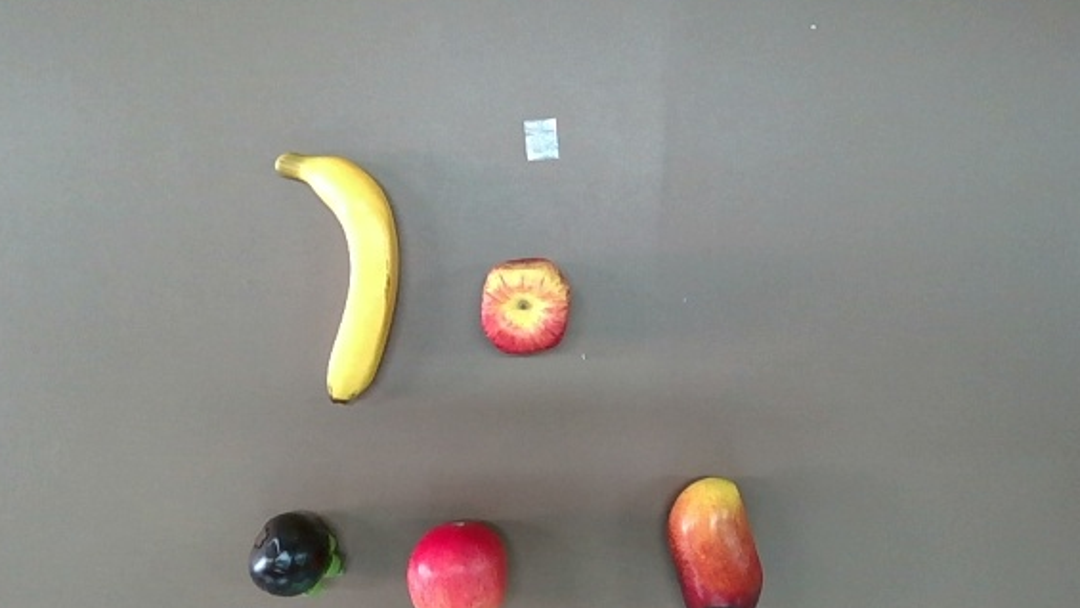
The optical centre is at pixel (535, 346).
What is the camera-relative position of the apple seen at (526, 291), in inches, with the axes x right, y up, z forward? [-0.2, 1.5, 20.3]
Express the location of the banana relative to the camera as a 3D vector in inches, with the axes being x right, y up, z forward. [-5.6, 4.6, 21.2]
